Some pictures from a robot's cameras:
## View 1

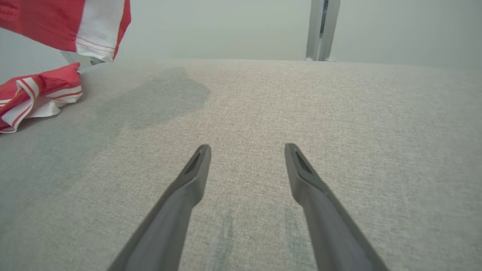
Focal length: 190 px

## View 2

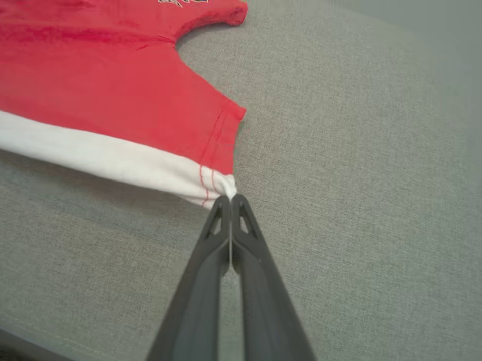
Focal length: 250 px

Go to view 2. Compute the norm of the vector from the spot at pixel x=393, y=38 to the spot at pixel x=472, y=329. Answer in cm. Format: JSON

{"estimate_cm": 34.4}

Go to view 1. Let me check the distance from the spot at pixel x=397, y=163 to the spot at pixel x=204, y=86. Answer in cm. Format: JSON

{"estimate_cm": 26.6}

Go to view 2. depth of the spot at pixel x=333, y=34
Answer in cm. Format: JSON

{"estimate_cm": 31.9}

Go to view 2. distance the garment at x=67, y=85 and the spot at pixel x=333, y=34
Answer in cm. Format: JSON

{"estimate_cm": 31.1}

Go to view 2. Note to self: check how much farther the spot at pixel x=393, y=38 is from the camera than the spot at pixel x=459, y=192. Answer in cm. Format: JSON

{"estimate_cm": 8.4}

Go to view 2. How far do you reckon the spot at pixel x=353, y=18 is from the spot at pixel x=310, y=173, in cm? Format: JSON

{"estimate_cm": 26.3}

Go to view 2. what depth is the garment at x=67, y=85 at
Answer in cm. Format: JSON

{"estimate_cm": 20.5}

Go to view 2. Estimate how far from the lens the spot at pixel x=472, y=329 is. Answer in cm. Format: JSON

{"estimate_cm": 21.3}

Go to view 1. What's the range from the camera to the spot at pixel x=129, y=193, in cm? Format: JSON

{"estimate_cm": 17.9}

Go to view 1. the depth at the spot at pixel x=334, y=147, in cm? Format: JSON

{"estimate_cm": 18.3}

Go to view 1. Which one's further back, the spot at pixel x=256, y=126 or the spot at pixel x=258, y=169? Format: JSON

{"estimate": "spot at pixel x=256, y=126"}

